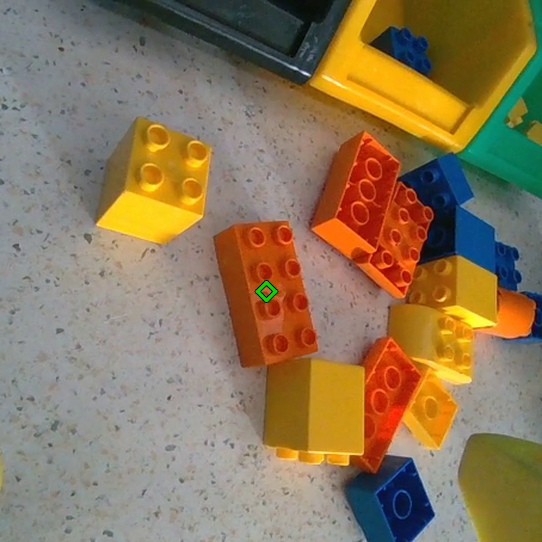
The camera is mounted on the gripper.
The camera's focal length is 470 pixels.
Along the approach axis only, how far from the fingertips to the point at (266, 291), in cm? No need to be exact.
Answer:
12 centimeters
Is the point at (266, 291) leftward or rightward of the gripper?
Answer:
right
